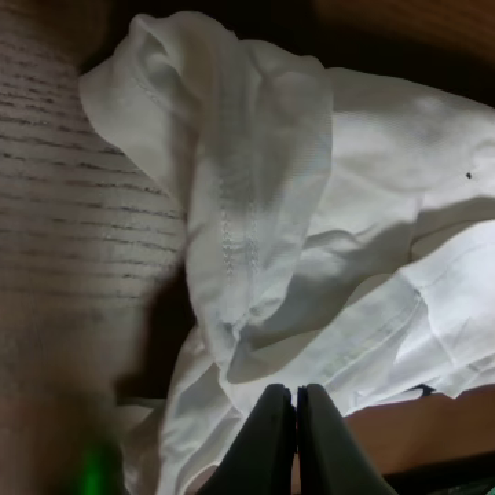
Under 60 mm from my fingertips to the white cloth at (x=398, y=235)? Answer in JSON.
Answer: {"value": false}
